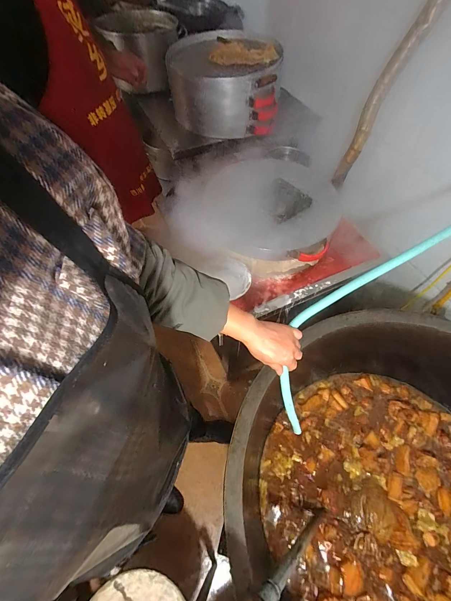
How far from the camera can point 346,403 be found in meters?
0.83

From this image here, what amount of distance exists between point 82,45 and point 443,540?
1.59m

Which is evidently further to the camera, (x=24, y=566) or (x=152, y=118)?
(x=152, y=118)

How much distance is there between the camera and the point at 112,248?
26.7cm

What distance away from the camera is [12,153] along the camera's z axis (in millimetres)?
204

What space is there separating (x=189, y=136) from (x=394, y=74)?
789mm

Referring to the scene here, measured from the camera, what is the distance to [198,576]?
1.04 metres

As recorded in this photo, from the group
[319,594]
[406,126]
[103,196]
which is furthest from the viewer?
[406,126]

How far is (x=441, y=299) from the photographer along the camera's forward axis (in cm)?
103.9

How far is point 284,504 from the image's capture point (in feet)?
2.28

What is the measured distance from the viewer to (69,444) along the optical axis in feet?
0.67

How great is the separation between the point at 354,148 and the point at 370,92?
0.618 ft

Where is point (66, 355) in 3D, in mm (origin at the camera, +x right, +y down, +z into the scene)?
(-116, 40, 208)

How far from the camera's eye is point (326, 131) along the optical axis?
1.16m

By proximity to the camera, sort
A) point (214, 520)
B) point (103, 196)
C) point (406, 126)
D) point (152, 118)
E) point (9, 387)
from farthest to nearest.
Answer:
1. point (152, 118)
2. point (214, 520)
3. point (406, 126)
4. point (103, 196)
5. point (9, 387)

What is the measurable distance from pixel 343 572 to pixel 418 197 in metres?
1.19

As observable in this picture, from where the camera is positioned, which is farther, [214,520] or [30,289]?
[214,520]

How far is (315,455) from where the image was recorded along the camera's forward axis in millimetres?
754

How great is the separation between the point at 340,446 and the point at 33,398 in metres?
0.80

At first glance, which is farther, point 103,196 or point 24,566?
point 103,196

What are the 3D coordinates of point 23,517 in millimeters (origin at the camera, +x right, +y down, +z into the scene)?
(-127, 137, 180)

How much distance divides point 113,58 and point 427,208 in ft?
4.12

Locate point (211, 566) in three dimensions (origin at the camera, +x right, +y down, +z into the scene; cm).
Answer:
(-5.3, 98.7, 105.6)
